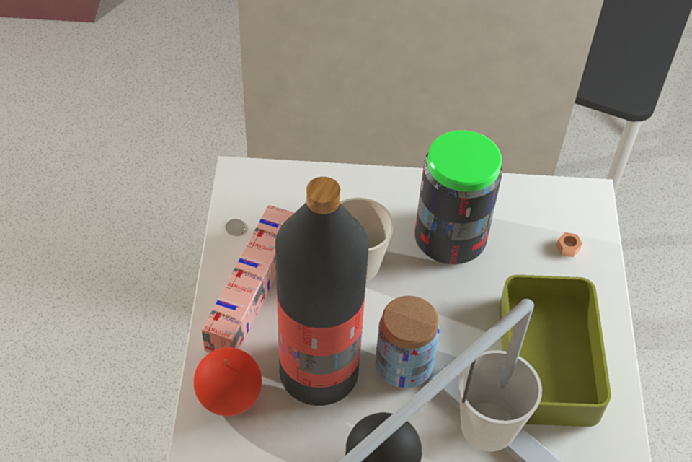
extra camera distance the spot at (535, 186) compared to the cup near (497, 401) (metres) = 0.26
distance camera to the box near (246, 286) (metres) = 1.18
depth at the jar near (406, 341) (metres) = 1.09
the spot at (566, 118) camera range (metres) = 1.71
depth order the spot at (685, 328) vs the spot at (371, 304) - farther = spot at (685, 328)
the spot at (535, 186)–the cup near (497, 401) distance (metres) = 0.36
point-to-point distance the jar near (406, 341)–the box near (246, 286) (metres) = 0.21
